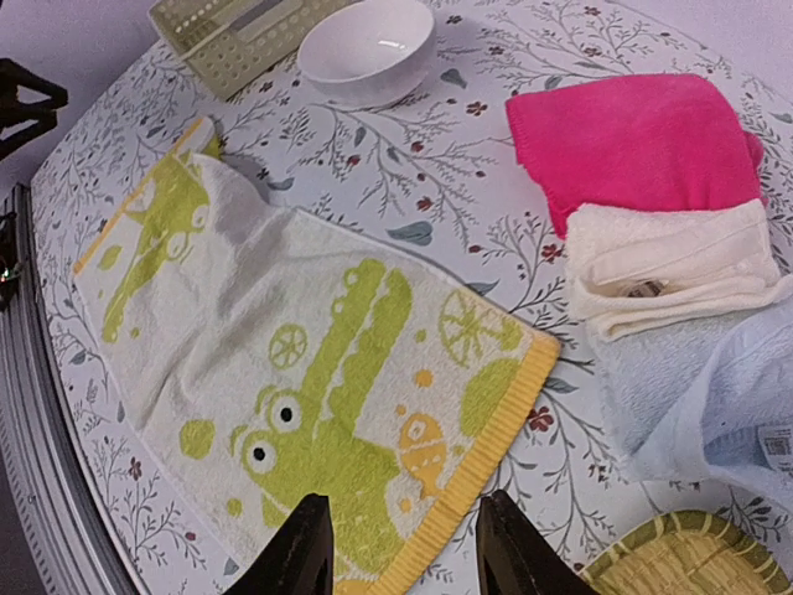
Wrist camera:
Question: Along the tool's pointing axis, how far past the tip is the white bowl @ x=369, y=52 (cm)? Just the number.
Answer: 33.8

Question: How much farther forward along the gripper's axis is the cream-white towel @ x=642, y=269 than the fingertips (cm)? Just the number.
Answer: 10.8

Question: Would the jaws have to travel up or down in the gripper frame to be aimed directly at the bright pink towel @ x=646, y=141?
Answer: up

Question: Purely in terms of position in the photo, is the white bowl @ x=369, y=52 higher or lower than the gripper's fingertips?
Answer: higher

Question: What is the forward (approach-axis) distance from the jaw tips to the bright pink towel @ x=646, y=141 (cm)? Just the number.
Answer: 17.5

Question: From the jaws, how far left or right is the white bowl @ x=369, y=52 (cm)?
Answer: left: 2.6

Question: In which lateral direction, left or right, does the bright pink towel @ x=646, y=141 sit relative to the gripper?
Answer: right

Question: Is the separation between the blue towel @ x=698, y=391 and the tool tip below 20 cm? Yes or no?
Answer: yes

